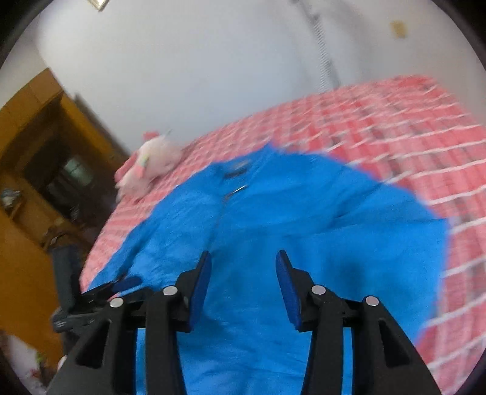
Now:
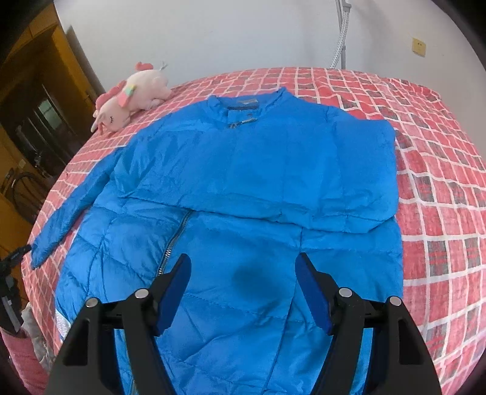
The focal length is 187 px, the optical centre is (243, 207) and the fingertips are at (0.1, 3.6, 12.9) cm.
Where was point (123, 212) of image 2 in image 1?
[154, 279]
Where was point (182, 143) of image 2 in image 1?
[191, 218]
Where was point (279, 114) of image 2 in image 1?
[267, 175]
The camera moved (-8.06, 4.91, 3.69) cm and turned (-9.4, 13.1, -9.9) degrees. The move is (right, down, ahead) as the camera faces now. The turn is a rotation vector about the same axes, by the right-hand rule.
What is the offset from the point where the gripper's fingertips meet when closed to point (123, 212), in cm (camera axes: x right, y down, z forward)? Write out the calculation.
Same point in image 1: (154, 279)
Lens distortion: too large to triangulate
Estimated depth ≈ 23.1 cm
Right of the camera ≈ -17.4 cm
Down from the camera ≈ 0.7 cm
From the fingertips = (right, down, depth) - fingertips = (-17.4, 0.7, 23.1) - (0.1, 3.6, 12.9) = (-17.5, -2.9, 10.2) cm
Would the fingertips close on that exact spot? no
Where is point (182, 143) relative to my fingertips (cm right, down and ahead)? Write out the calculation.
Same point in image 1: (191, 218)
Lens distortion: small
With the camera's turn undone = (191, 218) rotated by (9.4, -13.1, 9.9) degrees = (142, 173)
Disparity in x = 142 - 182 = -40 px
Pixels from centre = 142 - 243 = -101 px
Depth = (focal length * move right - pixels from centre * move ahead) / disparity = (187 * (-8.06) - (-101) * 3.69) / (-40) = (-1507.22 - (-372.69)) / (-40) = -1134.53 / (-40) = 28.4 cm
Right of the camera ≈ -10.0 cm
Down from the camera ≈ -10.5 cm
From the fingertips = (right, down, depth) - fingertips = (-10.0, -10.5, 28.4) - (0.1, 3.6, 12.9) = (-10.1, -14.1, 15.5) cm
Would the fingertips close on that exact spot? no
